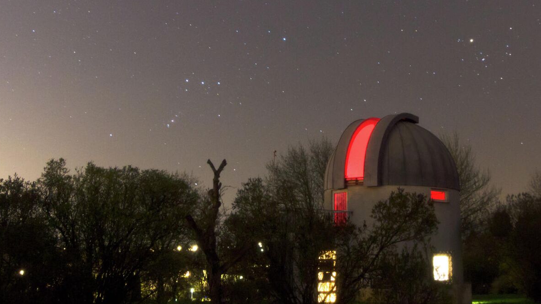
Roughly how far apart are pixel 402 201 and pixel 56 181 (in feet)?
28.4

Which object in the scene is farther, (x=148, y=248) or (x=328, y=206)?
(x=328, y=206)

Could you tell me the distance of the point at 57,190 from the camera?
53.0 feet

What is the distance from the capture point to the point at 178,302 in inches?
847

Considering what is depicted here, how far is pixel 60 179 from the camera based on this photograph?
16.2 m

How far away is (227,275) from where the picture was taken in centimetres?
1378

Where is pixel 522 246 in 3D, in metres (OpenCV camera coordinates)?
(10.21, 3.84, 25.36)

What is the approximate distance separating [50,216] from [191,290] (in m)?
4.59

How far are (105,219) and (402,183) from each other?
525 inches

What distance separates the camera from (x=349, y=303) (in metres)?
15.0

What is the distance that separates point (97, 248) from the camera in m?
16.6

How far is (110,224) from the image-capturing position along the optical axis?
54.0ft

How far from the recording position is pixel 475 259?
35.8 meters

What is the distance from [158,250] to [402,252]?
21.2 ft

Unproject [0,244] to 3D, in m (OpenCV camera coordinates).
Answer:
(-6.07, 2.08, 14.33)

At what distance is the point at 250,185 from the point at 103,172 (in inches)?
191

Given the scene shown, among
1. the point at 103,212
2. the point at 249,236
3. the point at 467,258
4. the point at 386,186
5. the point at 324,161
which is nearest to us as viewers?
the point at 249,236

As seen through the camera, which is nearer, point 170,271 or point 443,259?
point 170,271

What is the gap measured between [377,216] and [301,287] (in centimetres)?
246

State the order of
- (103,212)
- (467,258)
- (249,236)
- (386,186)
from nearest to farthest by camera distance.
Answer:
(249,236), (103,212), (386,186), (467,258)

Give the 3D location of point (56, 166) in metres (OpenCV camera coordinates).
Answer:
(-5.53, 0.37, 16.39)

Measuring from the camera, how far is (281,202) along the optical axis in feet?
46.6

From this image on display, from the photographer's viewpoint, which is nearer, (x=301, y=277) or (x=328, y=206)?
(x=301, y=277)
